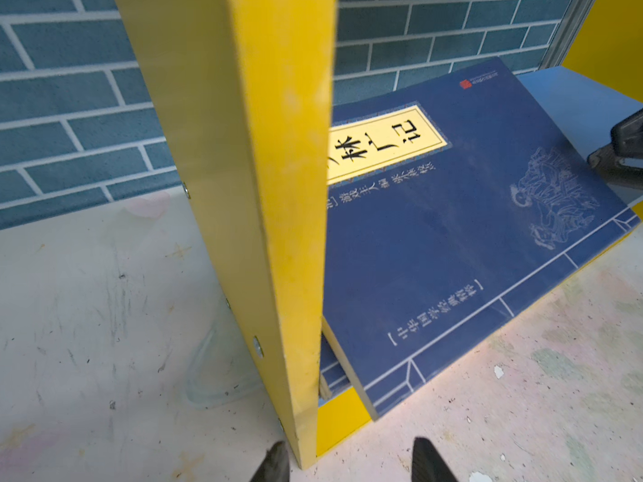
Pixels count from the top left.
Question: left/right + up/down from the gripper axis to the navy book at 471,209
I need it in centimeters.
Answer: 5.9 to the right and 4.9 up

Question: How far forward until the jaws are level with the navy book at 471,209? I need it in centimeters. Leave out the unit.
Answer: 7.8

